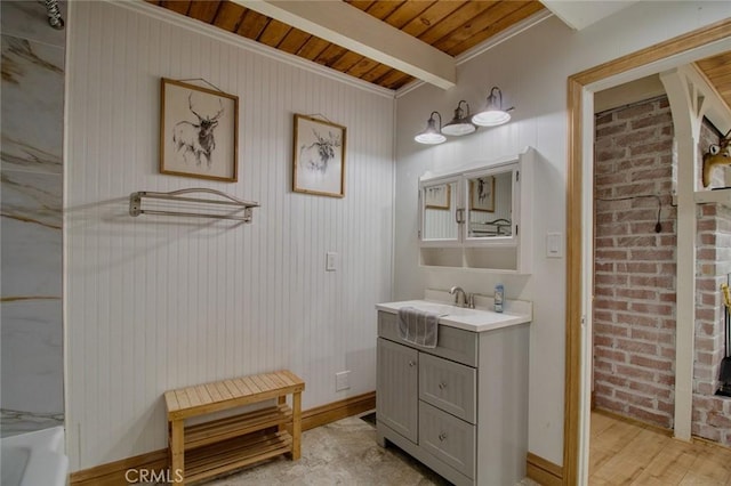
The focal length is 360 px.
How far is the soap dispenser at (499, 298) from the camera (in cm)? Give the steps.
Opposite edges: (499, 284), (499, 312)
True size: about 16.7 cm
Size in the image = 312 - 284 = 28 px
Depth = focal length * true size / size in the image = 360 * 16.7 / 28 = 214.7 cm
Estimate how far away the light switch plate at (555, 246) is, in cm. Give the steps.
Opposite edges: (554, 232), (554, 258)
True size: about 13.6 cm
Size in the image = 258 - 232 = 26 px
Depth = focal length * true size / size in the image = 360 * 13.6 / 26 = 188.3 cm
